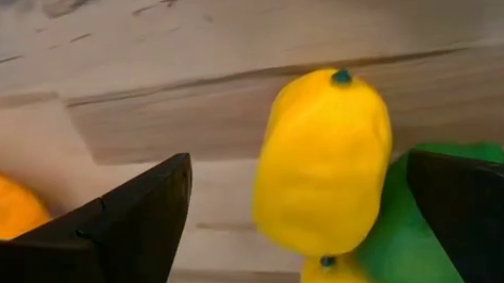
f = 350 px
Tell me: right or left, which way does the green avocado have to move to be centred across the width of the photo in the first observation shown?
Left

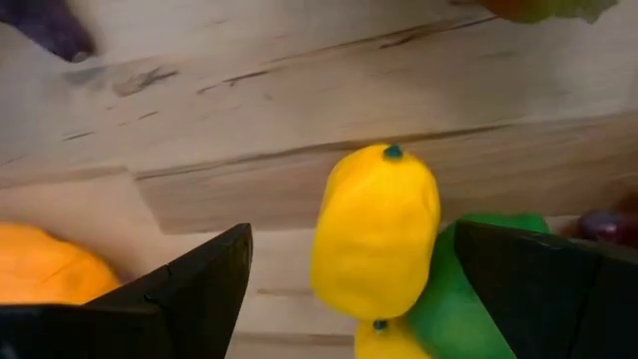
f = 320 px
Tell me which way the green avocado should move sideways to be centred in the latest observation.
Left

